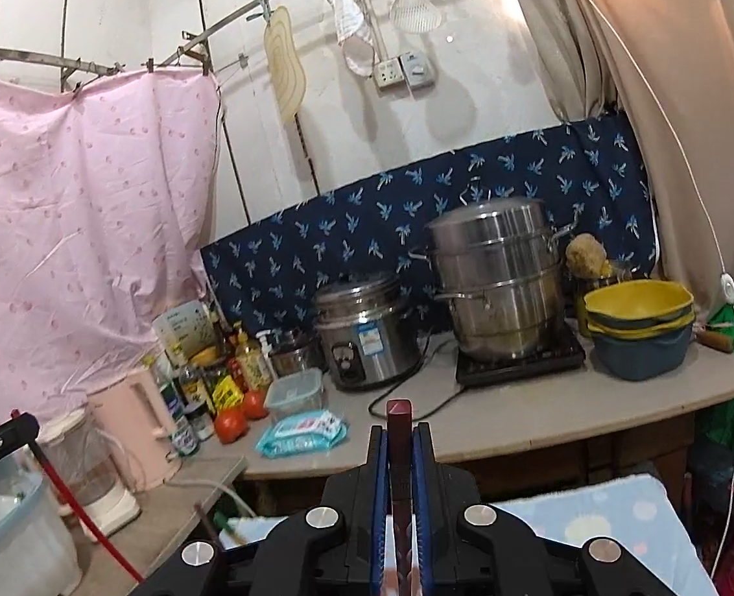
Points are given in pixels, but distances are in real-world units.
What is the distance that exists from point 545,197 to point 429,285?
16.91 inches

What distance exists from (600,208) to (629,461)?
65.7cm

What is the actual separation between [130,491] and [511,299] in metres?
0.91

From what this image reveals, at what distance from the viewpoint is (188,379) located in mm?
1052

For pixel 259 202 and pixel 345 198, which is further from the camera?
pixel 259 202

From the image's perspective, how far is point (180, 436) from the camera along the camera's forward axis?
868mm

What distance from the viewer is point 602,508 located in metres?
0.41

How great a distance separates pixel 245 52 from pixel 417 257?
101.3cm

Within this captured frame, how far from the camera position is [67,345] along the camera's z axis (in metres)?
0.78

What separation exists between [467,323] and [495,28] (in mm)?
988

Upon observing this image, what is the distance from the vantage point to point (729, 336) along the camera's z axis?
0.58 metres

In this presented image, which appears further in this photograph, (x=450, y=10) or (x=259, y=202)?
(x=259, y=202)

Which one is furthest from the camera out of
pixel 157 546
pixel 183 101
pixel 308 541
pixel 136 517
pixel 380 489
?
pixel 183 101

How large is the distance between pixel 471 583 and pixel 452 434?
665 mm

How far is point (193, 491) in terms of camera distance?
26.06 inches

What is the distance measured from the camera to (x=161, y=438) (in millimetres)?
762

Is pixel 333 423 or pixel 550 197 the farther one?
pixel 550 197

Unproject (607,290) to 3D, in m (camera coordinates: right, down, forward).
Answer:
(0.505, -0.026, 0.743)

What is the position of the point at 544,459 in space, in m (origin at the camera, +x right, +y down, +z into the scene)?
(0.353, 0.319, 0.700)

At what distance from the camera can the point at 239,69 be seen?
1.27m

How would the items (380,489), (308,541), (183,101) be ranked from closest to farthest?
(308,541) < (380,489) < (183,101)

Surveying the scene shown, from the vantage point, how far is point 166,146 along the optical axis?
116.1cm

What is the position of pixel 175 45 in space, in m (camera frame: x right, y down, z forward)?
(-0.796, -1.048, 1.267)
